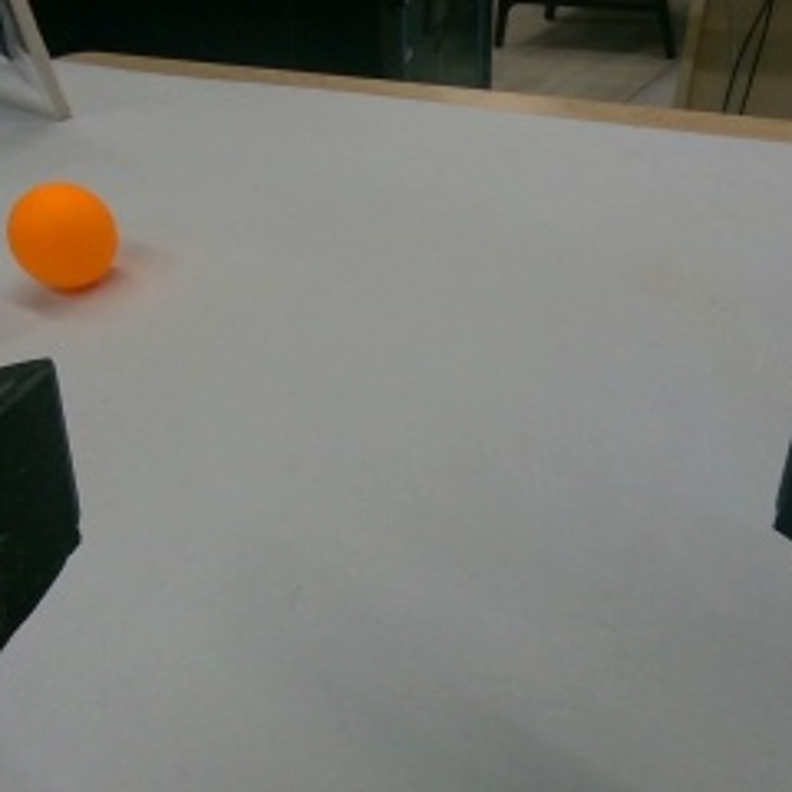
- the orange ball width (real): 3.9 centimeters
- the orange ball depth (from camera): 26.6 centimeters
